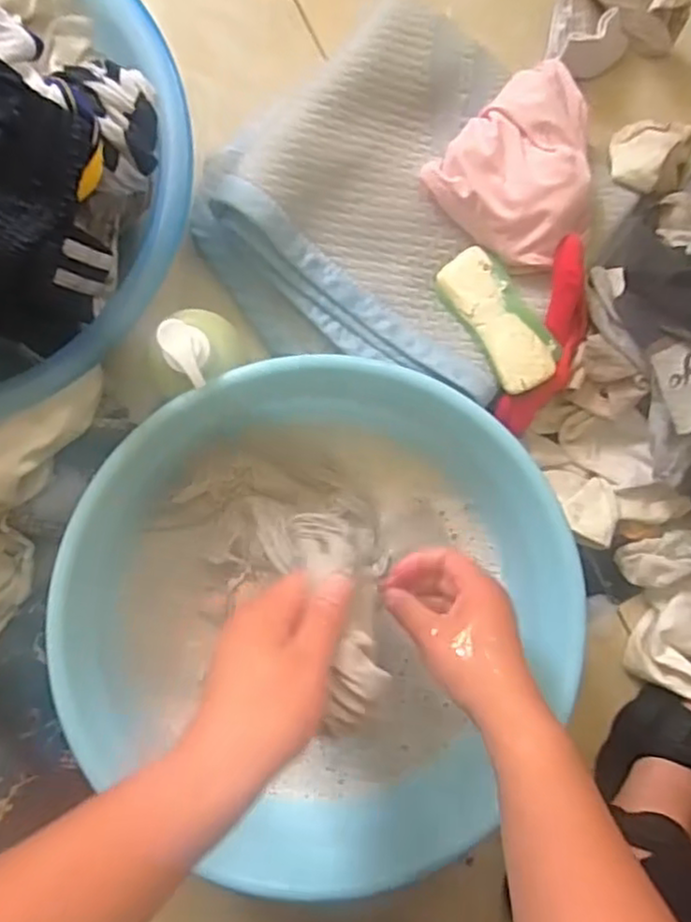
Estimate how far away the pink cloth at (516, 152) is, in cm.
55.1
